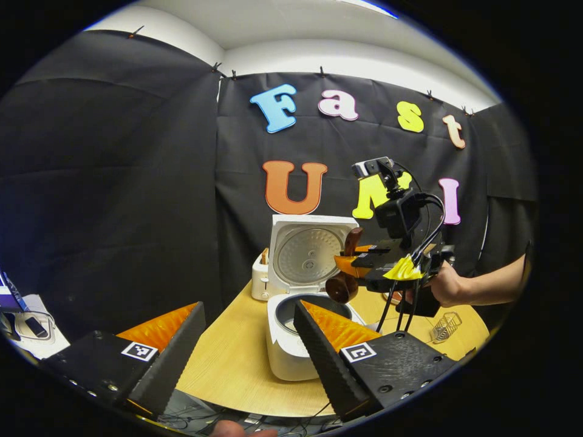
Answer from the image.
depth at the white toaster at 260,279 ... 62.7 centimetres
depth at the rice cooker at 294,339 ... 28.1 centimetres
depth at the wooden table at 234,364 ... 31.5 centimetres
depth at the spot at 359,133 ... 87.2 centimetres
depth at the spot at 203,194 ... 80.1 centimetres
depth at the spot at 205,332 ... 41.0 centimetres
